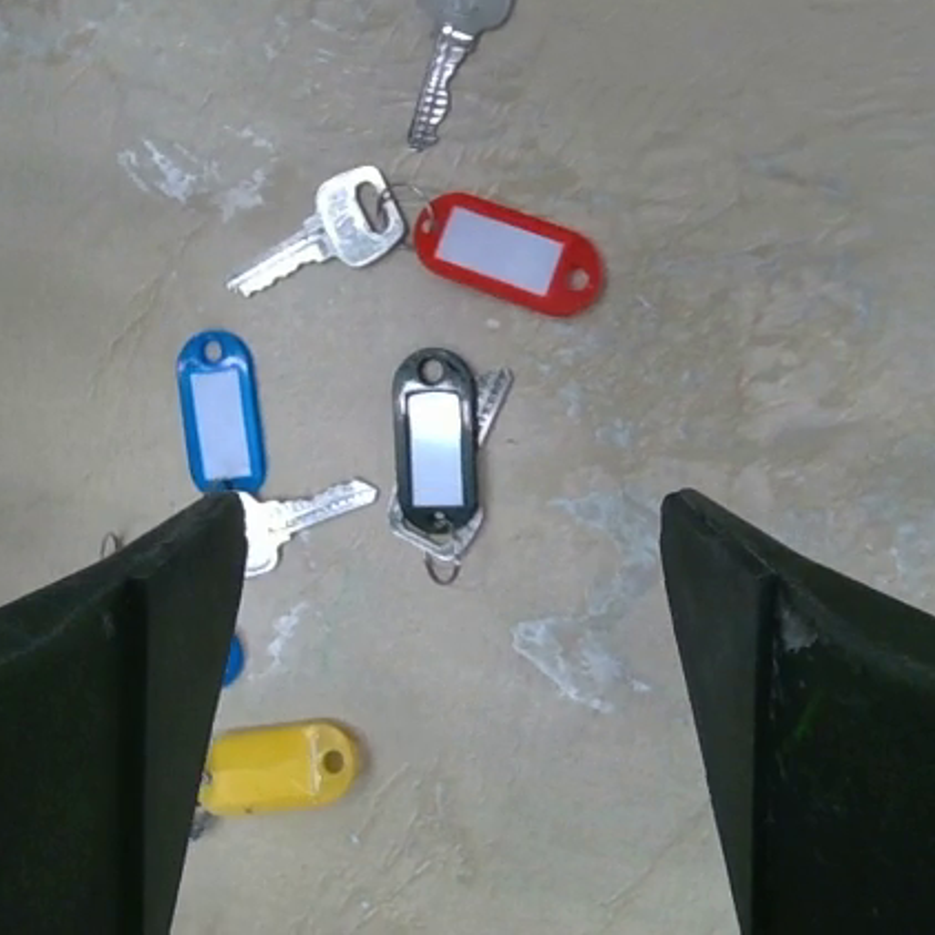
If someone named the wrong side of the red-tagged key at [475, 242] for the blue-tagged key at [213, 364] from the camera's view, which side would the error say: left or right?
right

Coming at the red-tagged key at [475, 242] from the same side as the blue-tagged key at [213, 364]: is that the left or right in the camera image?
left

